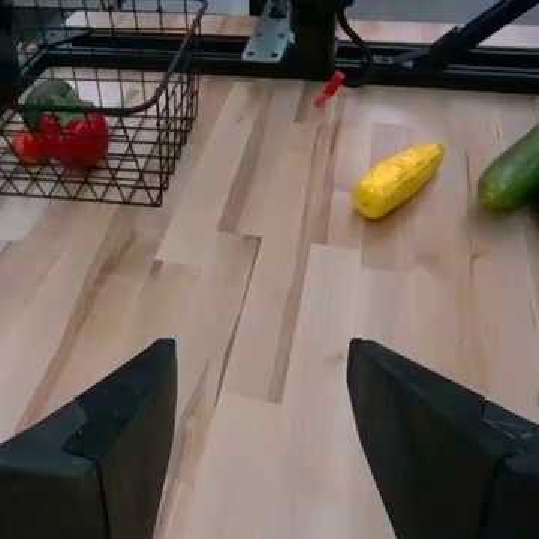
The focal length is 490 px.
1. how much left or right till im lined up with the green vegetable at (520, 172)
249 mm right
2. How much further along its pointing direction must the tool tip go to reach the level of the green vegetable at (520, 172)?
Approximately 326 mm
